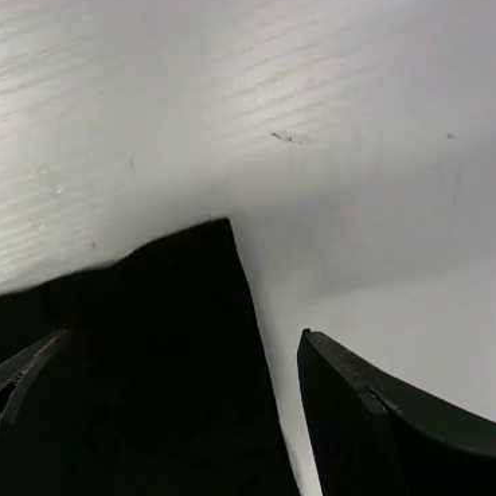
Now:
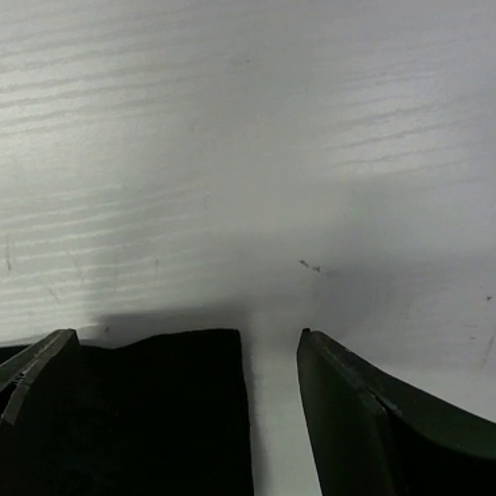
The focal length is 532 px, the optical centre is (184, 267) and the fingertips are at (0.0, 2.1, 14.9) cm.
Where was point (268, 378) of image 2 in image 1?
[263, 259]
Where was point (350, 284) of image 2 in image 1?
[325, 149]
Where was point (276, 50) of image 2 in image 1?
out of view
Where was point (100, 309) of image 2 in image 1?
[83, 225]
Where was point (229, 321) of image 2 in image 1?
[216, 209]
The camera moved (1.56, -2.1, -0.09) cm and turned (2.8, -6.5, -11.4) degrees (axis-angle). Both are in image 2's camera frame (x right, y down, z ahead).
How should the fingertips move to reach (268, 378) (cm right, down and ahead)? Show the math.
Match in image 1: (263, 259)
Lens distortion: small
Without the rotation = (263, 259) rotated by (-2.8, 6.5, 11.4) degrees = (323, 307)
Disparity in y = 307 - 378 = -71 px
Pixels from centre = 307 - 267 = 40 px
Depth = (focal length · move down - pixels from centre · move ahead) / disparity = (532 · (-2.1) - 40 · (-0.09)) / (-71) = (-1117.2 - (-3.6)) / (-71) = -1113.6 / (-71) = 15.7 cm
Right of the camera = (x - centre x) · depth / focal length = (268 - 184) · 15.7 / 532 = 2.5 cm
Down from the camera = (y - centre y) · depth / focal length = (378 - 267) · 15.7 / 532 = 3.3 cm
From the fingertips = (right, down, depth) - fingertips = (2.5, 3.3, 15.7) - (0.0, 2.1, 14.9) = (2.5, 1.2, 0.8) cm
Is that point where the fingertips would close? maybe
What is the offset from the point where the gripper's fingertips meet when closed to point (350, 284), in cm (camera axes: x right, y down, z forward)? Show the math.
Match in image 1: (325, 149)
Lens distortion: small
Without the rotation = (325, 149) rotated by (-2.8, 6.5, 11.4) degrees = (409, 209)
Disparity in y = 209 - 284 = -75 px
Pixels from centre = 209 - 267 = -58 px
Depth = (focal length · move down - pixels from centre · move ahead) / disparity = (532 · (-2.1) - (-58) · (-0.09)) / (-75) = (-1117.2 - 5.22) / (-75) = -1122.42 / (-75) = 15.0 cm
Right of the camera = (x - centre x) · depth / focal length = (350 - 184) · 15.0 / 532 = 4.7 cm
Down from the camera = (y - centre y) · depth / focal length = (284 - 267) · 15.0 / 532 = 0.5 cm
From the fingertips = (right, down, depth) - fingertips = (4.7, 0.5, 15.0) - (0.0, 2.1, 14.9) = (4.7, -1.6, 0.1) cm
Is that point where the fingertips would close? maybe
